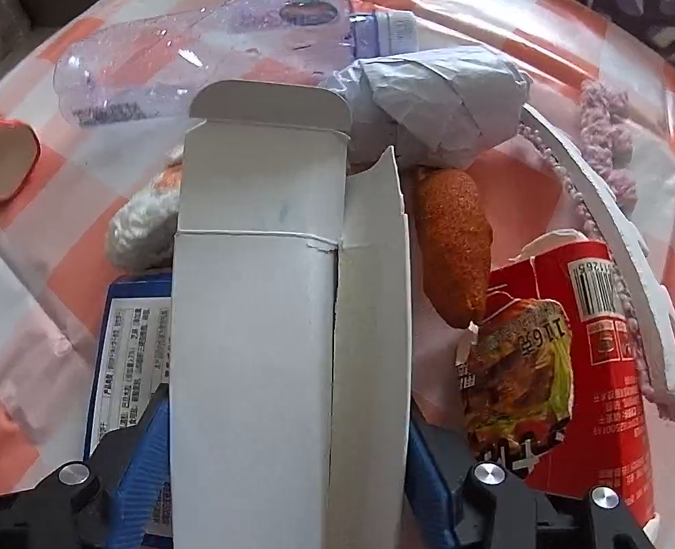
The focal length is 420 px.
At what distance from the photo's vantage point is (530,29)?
0.692 ft

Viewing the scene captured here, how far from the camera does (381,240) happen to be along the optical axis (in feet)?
0.38

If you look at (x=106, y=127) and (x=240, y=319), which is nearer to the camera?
(x=240, y=319)

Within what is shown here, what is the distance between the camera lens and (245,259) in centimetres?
11.4

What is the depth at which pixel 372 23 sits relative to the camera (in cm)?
16.2

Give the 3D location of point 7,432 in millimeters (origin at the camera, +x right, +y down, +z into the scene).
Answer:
(-141, 69, 130)

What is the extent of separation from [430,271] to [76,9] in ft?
3.59

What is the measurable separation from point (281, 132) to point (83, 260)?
0.366ft

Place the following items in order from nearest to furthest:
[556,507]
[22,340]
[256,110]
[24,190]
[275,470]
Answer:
[556,507], [275,470], [256,110], [22,340], [24,190]

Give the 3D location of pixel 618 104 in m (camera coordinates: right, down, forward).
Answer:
(0.148, -0.087, 0.167)

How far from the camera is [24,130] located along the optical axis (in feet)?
0.58

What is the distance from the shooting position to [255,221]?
117 mm

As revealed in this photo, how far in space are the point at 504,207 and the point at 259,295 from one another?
10.8 centimetres

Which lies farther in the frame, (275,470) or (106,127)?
(106,127)

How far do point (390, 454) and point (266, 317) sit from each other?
48 millimetres

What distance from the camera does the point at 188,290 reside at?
107 mm

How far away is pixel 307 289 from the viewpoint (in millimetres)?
116

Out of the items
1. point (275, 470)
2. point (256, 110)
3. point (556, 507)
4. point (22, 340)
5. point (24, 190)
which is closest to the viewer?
point (556, 507)

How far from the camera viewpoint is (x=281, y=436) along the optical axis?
0.333 ft

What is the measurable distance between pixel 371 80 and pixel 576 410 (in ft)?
0.40

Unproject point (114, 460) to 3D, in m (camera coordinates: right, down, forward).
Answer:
(-0.046, 0.039, 0.073)
